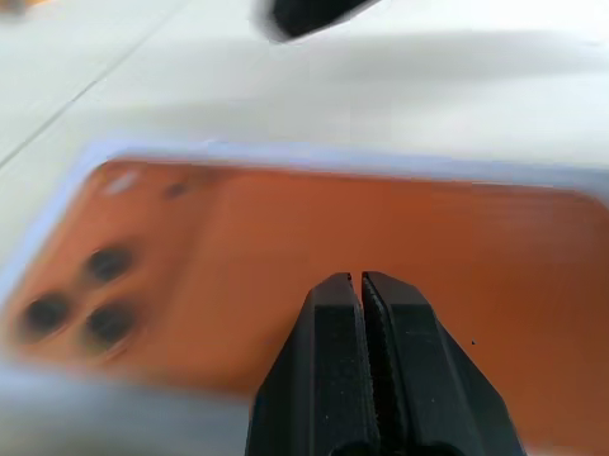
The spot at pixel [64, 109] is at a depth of 0.292 m.
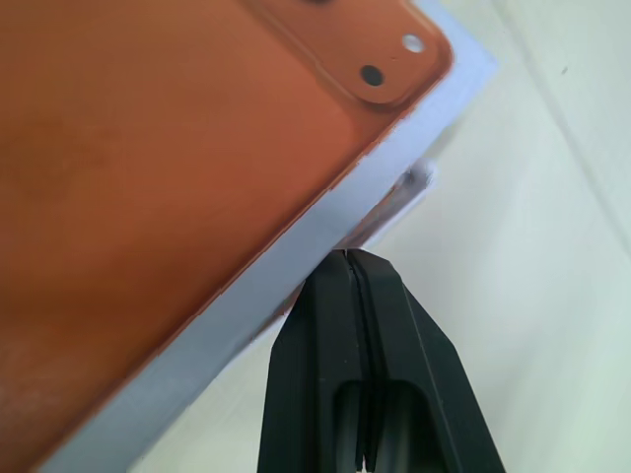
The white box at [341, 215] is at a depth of 0.086 m.
